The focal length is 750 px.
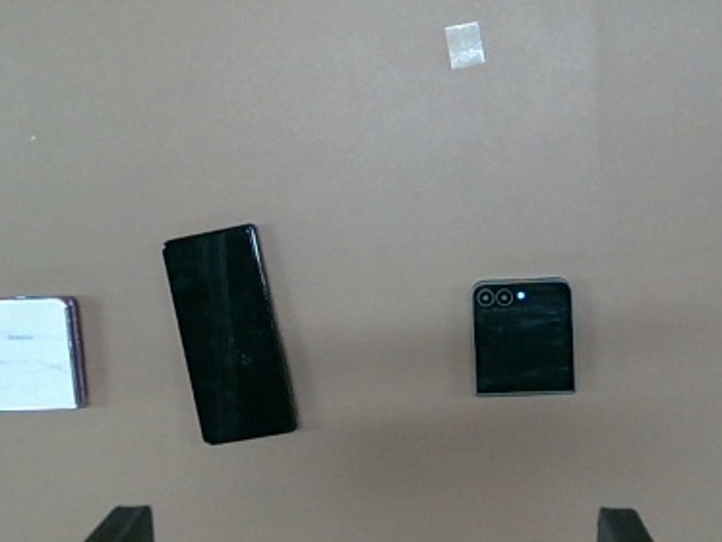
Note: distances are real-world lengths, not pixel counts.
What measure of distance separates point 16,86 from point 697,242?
1.682 ft

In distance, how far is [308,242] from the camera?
1.831ft

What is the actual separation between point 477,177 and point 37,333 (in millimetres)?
348

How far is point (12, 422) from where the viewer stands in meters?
0.611

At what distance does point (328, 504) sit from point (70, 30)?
40.2 cm

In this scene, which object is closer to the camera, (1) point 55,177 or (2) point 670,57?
(2) point 670,57

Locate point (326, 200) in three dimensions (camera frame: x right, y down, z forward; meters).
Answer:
(-0.025, -0.052, 0.552)

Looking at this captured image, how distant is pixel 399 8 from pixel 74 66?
0.244 metres

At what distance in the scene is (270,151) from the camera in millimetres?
553

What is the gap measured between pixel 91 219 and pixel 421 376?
10.75 inches

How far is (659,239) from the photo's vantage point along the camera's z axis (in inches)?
20.51

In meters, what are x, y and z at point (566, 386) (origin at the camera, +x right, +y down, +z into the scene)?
(0.150, 0.084, 0.541)

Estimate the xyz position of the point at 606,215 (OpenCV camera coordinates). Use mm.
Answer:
(176, -39, 524)

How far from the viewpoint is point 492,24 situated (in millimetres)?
517

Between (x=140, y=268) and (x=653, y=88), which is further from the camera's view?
(x=140, y=268)

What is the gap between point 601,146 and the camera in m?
0.518

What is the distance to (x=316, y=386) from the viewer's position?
57.2 cm

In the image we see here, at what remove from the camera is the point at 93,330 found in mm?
591

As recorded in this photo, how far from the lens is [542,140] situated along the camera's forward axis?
52.4 centimetres

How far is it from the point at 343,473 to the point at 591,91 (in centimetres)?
33.6
